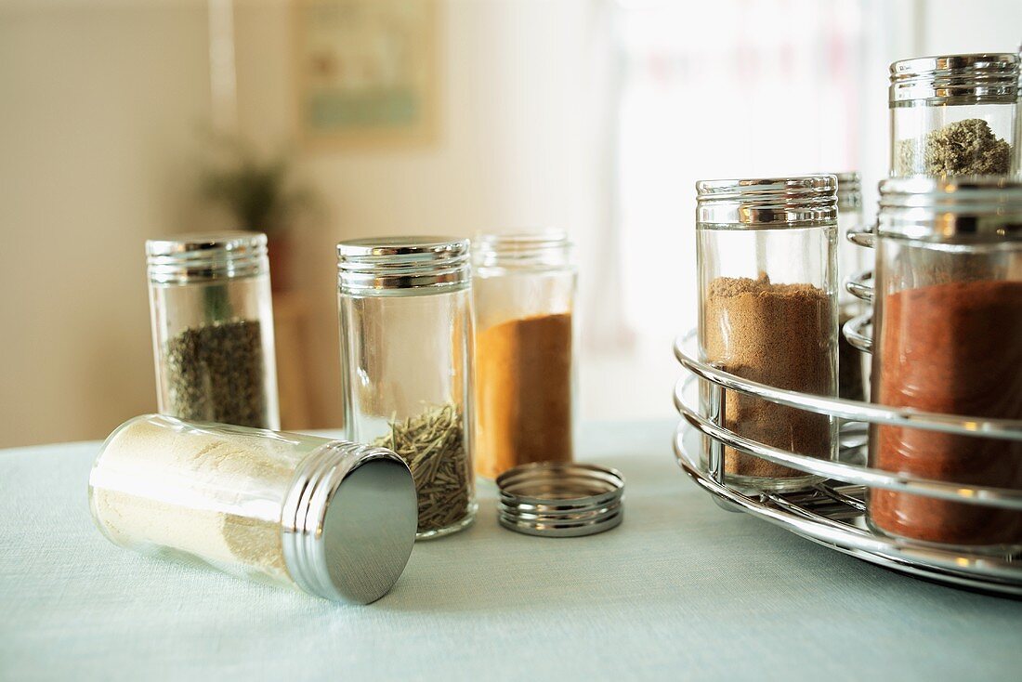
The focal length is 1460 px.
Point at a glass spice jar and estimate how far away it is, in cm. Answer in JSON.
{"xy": [257, 503], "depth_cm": 42.4}
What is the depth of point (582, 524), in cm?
48.1
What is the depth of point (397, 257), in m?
0.47
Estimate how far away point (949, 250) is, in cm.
38.7
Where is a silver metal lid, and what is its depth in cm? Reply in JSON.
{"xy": [348, 522], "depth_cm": 41.8}
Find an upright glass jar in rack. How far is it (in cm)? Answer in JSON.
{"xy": [766, 316], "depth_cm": 45.3}
